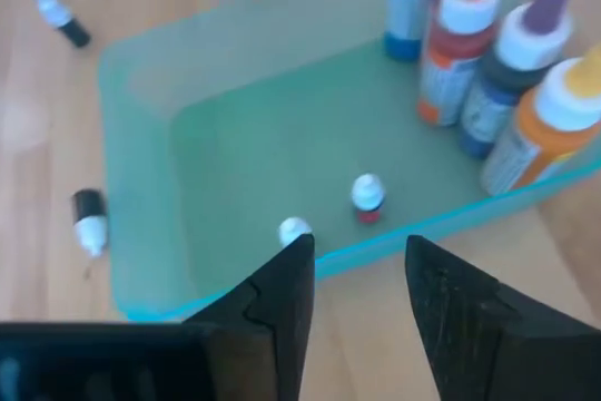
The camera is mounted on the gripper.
<question>If the red bottle @ (463, 26) were stacked directly on top of the tiny dark bottle @ (58, 17), which way would the red bottle @ (463, 26) have to shift sideways in the image: right or left?</question>
<answer>left</answer>
<question>Suppose the camera were aimed squarely at the red bottle @ (463, 26). Which way, left or right, should it pan to center the tiny dark bottle @ (58, 17)?</question>
<answer>left</answer>
